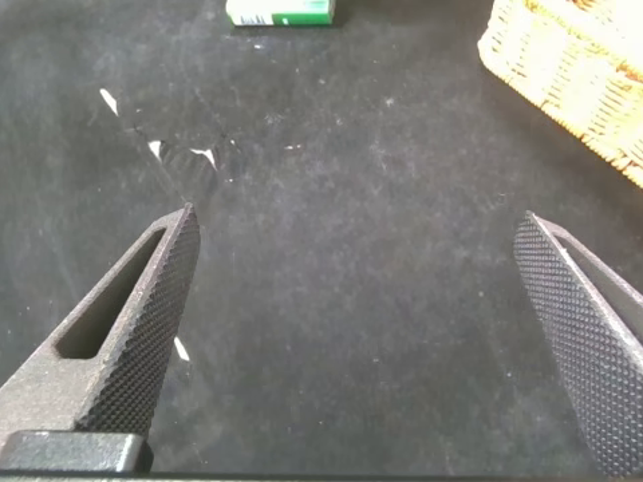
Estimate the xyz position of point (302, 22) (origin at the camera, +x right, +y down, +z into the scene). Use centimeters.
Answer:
(-1.5, -16.7, 33.2)

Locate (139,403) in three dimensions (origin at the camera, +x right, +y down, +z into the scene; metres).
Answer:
(-0.040, 0.035, 0.094)

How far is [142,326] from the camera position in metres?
0.098

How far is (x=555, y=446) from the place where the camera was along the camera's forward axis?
0.679 feet

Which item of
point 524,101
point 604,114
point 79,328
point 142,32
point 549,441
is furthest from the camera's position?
point 142,32

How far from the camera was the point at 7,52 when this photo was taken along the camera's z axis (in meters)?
0.375

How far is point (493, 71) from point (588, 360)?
0.820 ft

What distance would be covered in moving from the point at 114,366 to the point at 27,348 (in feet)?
0.778

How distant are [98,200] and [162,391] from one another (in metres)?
0.144

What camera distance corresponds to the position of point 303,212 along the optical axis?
0.278 meters

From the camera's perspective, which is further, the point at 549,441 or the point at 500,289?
the point at 500,289

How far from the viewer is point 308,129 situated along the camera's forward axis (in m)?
0.302

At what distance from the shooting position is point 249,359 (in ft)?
0.808

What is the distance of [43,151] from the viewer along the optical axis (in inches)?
12.89

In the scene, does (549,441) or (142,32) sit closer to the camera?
(549,441)

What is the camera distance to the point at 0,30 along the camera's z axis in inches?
15.27

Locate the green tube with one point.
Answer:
[280,11]

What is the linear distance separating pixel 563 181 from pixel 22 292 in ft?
1.149
